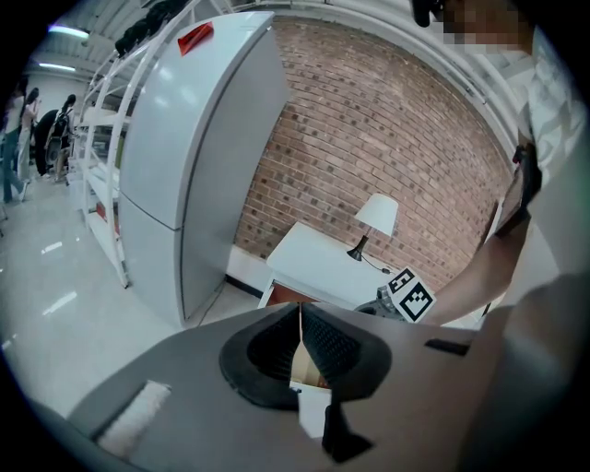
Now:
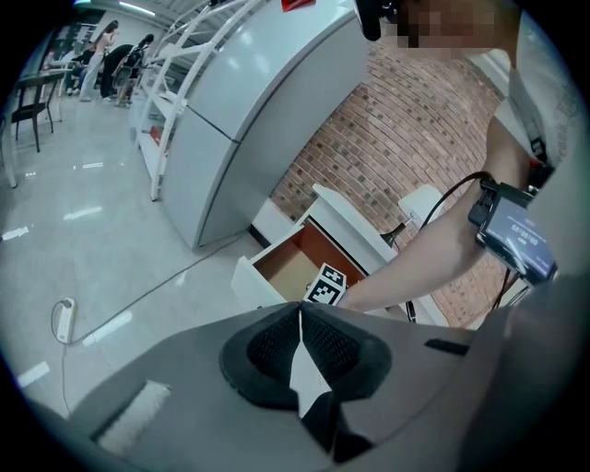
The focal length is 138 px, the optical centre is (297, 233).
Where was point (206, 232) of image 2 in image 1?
[187, 306]
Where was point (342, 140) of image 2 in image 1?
[284, 169]
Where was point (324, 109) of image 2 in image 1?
[257, 146]
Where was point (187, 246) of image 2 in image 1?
[176, 325]
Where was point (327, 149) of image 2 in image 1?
[273, 183]
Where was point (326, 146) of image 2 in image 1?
[271, 179]
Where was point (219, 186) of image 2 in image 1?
[182, 268]
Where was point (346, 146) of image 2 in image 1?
[289, 174]
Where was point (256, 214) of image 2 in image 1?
[227, 262]
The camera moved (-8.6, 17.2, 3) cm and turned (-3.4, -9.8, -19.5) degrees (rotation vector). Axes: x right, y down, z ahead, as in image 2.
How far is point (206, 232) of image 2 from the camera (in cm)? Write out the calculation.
Match in image 1: (187, 306)
Lens distortion: too large to triangulate
Depth by eye ≈ 73.3 cm
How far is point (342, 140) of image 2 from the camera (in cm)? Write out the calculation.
Match in image 1: (284, 169)
Lens distortion: too large to triangulate
Depth by eye ≈ 81.1 cm
